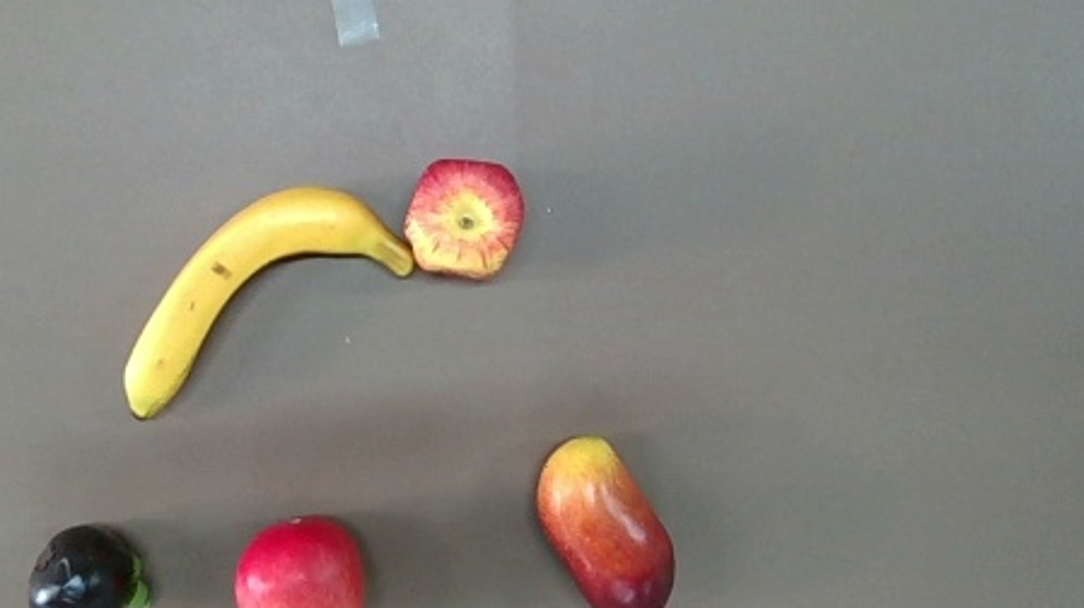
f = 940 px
In order to be centred horizontally, the banana would have to be shifted to the right.
Which way the apple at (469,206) moves to reach the banana, left or right in the image: left.
